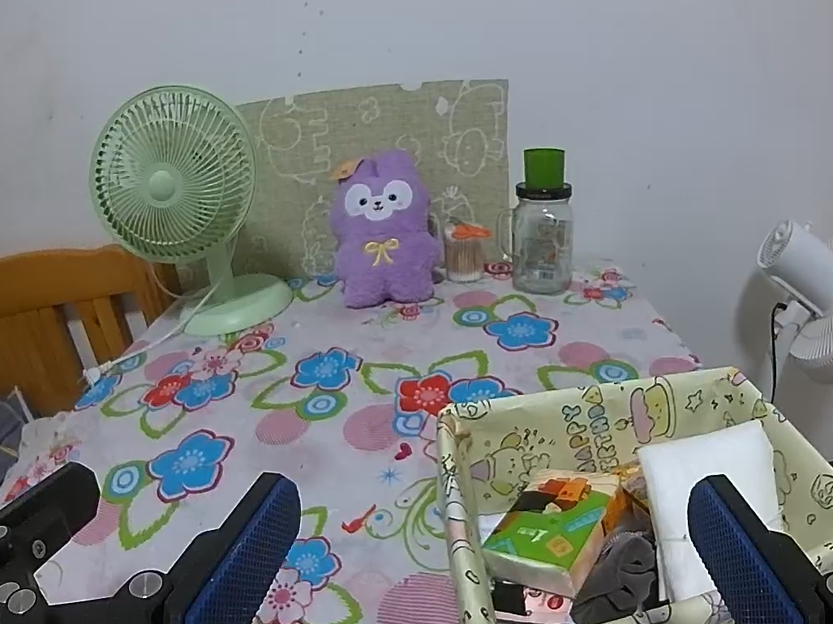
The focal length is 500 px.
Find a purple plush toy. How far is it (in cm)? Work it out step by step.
Position in the image: (385, 255)
Edges: (334, 234), (427, 223)
Size in the image = √((427 - 334)² + (234 - 223)²) = 94 px
True size ≈ 12.7 cm
Depth = focal length · true size / size in the image = 500 · 12.7 / 94 = 67.6 cm
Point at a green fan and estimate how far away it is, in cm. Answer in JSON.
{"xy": [173, 171], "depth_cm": 44.9}
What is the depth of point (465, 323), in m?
0.597
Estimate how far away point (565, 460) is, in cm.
30.4
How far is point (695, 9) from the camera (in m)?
0.618
